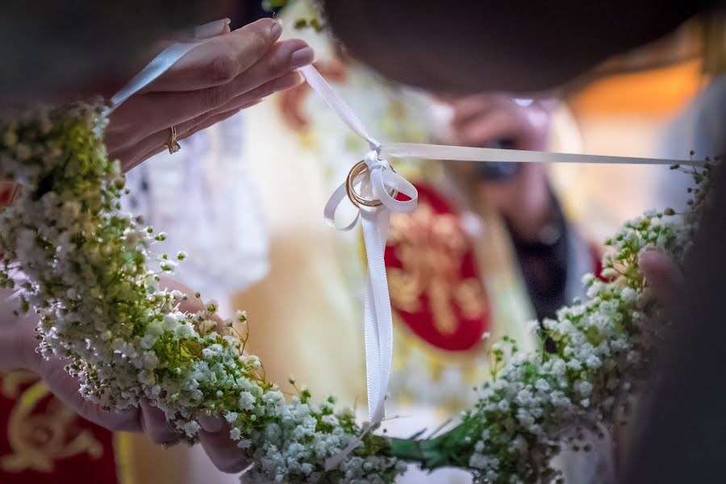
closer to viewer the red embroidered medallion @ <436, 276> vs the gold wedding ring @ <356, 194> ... the gold wedding ring
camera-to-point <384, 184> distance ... 55 cm
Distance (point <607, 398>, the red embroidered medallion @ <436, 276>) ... 23 cm
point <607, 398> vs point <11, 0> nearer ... point <11, 0>
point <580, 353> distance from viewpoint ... 56 cm
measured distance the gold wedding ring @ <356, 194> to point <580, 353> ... 13 cm
